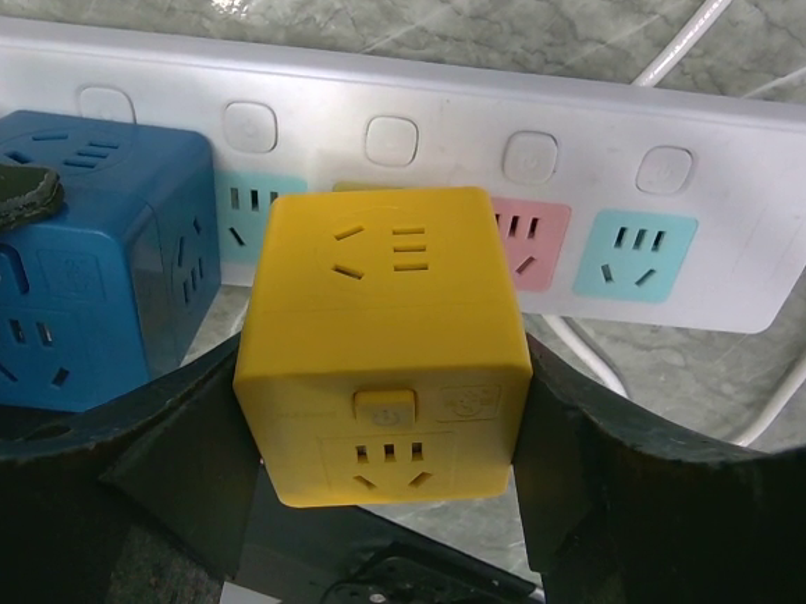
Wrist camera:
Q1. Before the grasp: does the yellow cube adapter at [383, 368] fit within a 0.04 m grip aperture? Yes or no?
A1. No.

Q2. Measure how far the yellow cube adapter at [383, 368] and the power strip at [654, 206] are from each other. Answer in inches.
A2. Around 4.5 in.

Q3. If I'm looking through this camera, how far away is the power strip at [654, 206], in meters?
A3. Around 0.171 m.

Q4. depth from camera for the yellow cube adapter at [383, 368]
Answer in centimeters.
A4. Around 10.3 cm.

